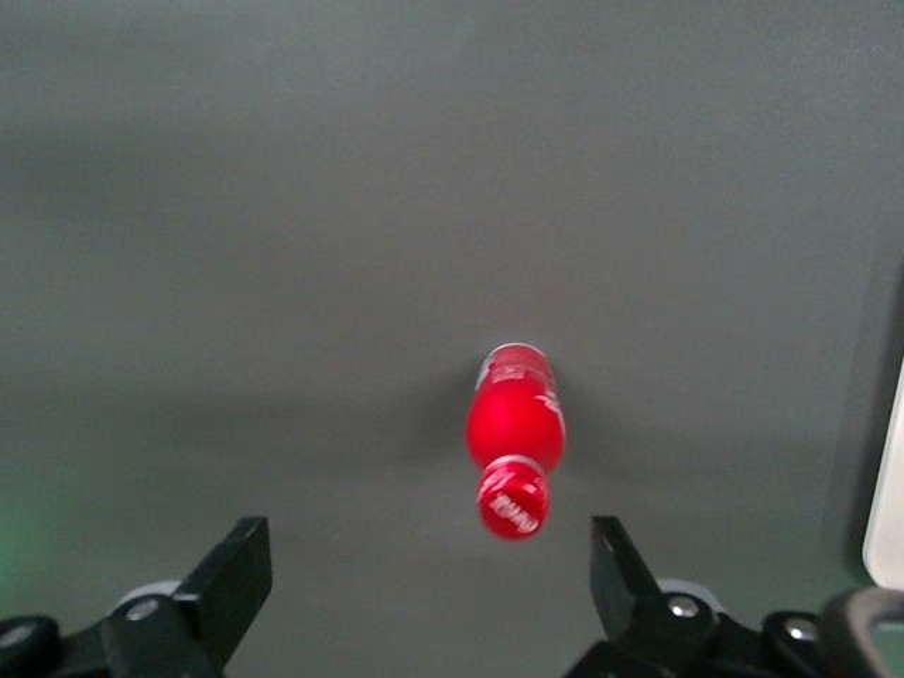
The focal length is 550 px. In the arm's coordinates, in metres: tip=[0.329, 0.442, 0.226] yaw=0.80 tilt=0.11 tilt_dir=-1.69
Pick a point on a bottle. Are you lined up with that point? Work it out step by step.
Bottle: pixel (516, 423)
Where the gripper would land: (475, 349)
Error right in the image ~ 0.027 m
Error up in the image ~ -0.008 m
Image right, in the arm's axes = (cos(yaw), sin(yaw)) = (cos(0.80), sin(0.80)) = (0.697, 0.717)
Image up, in the arm's axes = (-sin(yaw), cos(yaw)) = (-0.717, 0.697)
Move = error right * image right + error up * image up = 0.027 * (0.697, 0.717) + (-0.008) * (-0.717, 0.697) = (0.025, 0.014) m
Goal = tip + move = (0.329, 0.442) + (0.025, 0.014) = (0.354, 0.456) m
Length of the move = sqrt(0.025**2 + 0.014**2) = 0.029 m
Lined up (within 0.02 m)? 0.029 >= 0.02, so no
